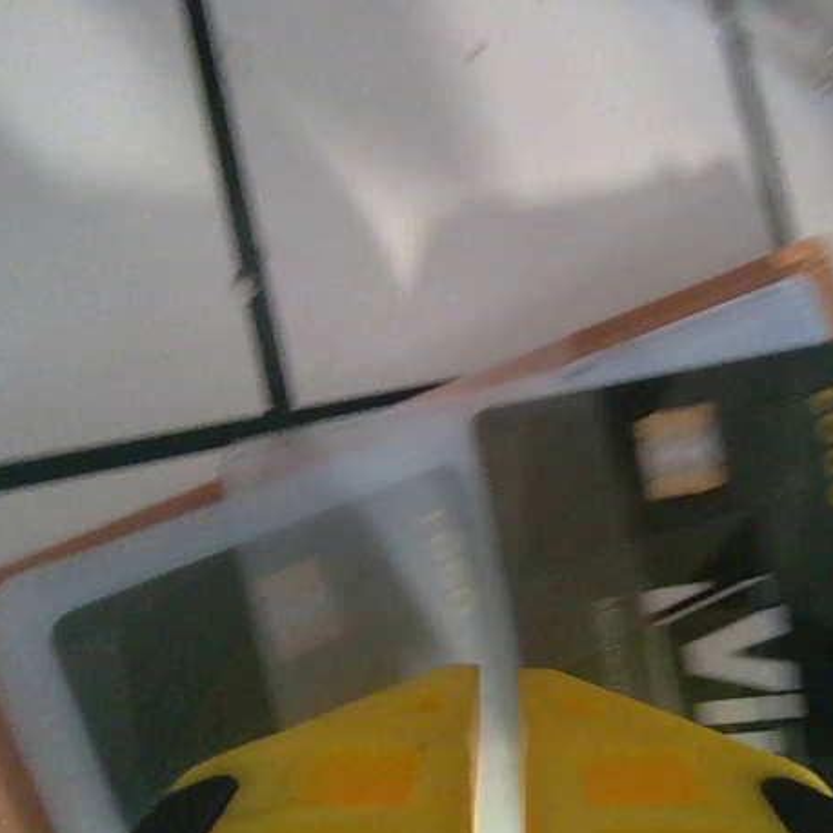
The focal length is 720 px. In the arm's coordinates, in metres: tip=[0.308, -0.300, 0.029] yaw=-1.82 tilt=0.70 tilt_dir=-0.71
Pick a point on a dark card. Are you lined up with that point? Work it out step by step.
Dark card: at (708, 528)
Where the gripper would land, going straight down: (458, 682)
Gap right in the picture ≈ 0.027 m
Gap up in the picture ≈ 0.022 m
Picture right, in the arm's axes = (cos(yaw), sin(yaw)) = (cos(-1.82), sin(-1.82)) = (-0.247, -0.969)
Picture up, in the arm's axes = (-sin(yaw), cos(yaw)) = (0.969, -0.247)
Move = gap right × picture right + gap up × picture up = 0.027 × (-0.247, -0.969) + 0.022 × (0.969, -0.247) = (0.015, -0.032) m
Target = tip + move = (0.308, -0.300) + (0.015, -0.032) = (0.323, -0.332) m
Length of the move = √(0.015² + (-0.032)²) = 0.035 m
Lined up (within 0.02 m)? 0.035 ≥ 0.02, so no
